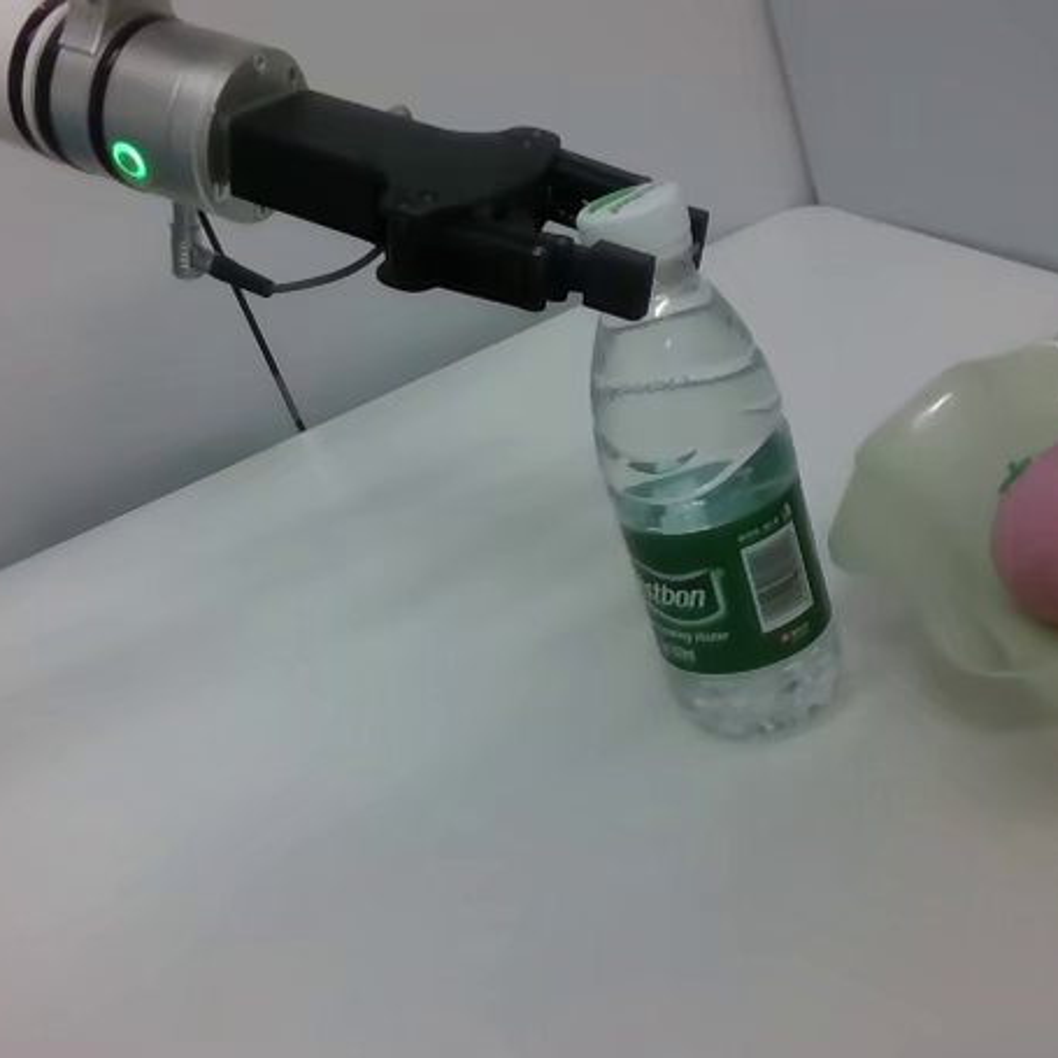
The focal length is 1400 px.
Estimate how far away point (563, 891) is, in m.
0.44
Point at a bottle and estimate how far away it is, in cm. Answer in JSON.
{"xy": [698, 466], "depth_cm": 41.3}
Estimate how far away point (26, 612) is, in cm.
75.2
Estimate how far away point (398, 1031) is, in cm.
41.0
